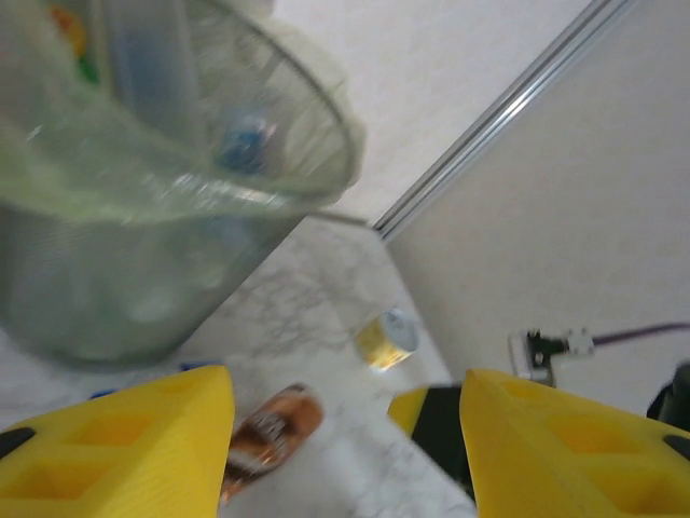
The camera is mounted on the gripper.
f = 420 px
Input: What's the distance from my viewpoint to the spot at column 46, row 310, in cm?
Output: 33.7 cm.
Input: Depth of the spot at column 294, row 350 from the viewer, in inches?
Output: 22.2 in.
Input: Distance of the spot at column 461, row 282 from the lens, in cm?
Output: 81.9 cm.
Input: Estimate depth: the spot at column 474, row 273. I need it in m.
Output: 0.799 m.
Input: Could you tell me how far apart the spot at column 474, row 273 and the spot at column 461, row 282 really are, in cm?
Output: 3.2 cm.
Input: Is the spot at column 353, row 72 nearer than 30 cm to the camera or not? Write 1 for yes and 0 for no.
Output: 0
